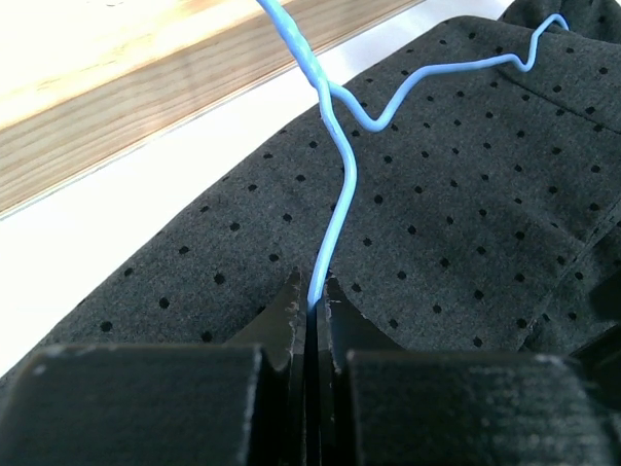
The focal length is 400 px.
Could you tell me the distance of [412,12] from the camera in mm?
306

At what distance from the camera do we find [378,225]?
0.180 metres

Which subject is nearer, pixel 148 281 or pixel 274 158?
pixel 148 281

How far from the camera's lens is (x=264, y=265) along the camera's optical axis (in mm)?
165

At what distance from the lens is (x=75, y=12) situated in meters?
0.254

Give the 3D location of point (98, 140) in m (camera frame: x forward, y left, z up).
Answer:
(0.213, 0.114, 0.050)

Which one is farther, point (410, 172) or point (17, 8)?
point (17, 8)

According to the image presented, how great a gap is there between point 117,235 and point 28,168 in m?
0.054

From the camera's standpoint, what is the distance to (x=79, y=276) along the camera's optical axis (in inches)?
7.35

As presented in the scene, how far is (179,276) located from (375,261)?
0.265 ft

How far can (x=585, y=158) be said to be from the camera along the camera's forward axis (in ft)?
0.665

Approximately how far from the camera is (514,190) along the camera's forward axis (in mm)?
195

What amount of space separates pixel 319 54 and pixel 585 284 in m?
0.212

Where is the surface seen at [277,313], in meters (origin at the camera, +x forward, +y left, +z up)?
(0.100, 0.009, -0.020)

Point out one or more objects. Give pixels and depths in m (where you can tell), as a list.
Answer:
- skirt [479,218]: 0.184 m
- wire [350,170]

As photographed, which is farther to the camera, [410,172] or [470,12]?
[470,12]

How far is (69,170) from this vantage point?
0.692 ft

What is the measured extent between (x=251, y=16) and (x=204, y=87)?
0.156ft
